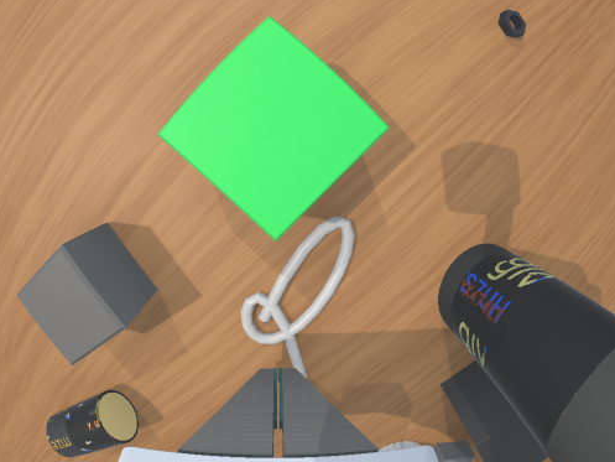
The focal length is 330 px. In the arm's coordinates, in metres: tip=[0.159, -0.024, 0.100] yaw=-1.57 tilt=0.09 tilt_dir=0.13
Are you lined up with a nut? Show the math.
Nut: at (515, 21)
Where the gripper would land: (278, 348)
Gap right in the picture ≈ 0.118 m
Gap up in the picture ≈ 0.174 m
Picture right, in the arm's axes = (cos(yaw), sin(yaw)) = (cos(-1.57), sin(-1.57)) = (0.001, -1.000)
Picture up, in the arm's axes = (-sin(yaw), cos(yaw)) = (1.000, 0.001)
Move = gap right * picture right + gap up * picture up = 0.118 * (0.001, -1.000) + 0.174 * (1.000, 0.001) = (0.174, -0.118) m
New position = tip + move = (0.159, -0.024) + (0.174, -0.118) = (0.333, -0.142) m
Length of the move = sqrt(0.174^2 + (-0.118)^2) = 0.210 m
Lined up (within 0.02 m)? 0.210 >= 0.02, so no
